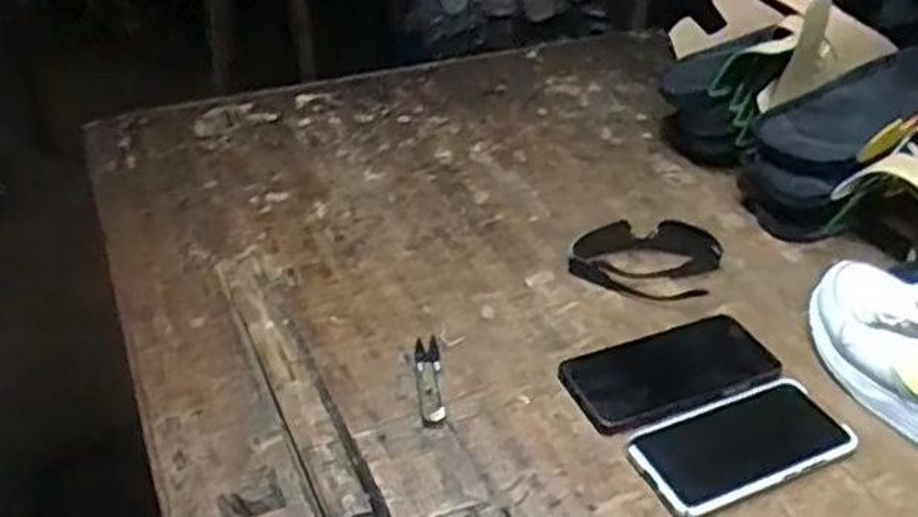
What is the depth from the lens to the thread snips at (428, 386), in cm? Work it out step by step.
Opposite edges: (420, 337), (429, 426)
Actual size across the view ≈ 7.2 cm
Apparent size = sqrt((429 - 420)^2 + (426 - 337)^2) = 89 px
Focal length ≈ 840 px
Distance = focal length * actual size / apparent size = 840 * 7.2 / 89 = 68.0 cm
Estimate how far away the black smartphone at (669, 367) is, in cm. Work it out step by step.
Opposite edges: (576, 403), (765, 346)
Actual size across the view ≈ 16.2 cm
Apparent size = sqrt((765 - 576)^2 + (403 - 346)^2) = 197 px
Distance = focal length * actual size / apparent size = 840 * 16.2 / 197 = 69.1 cm
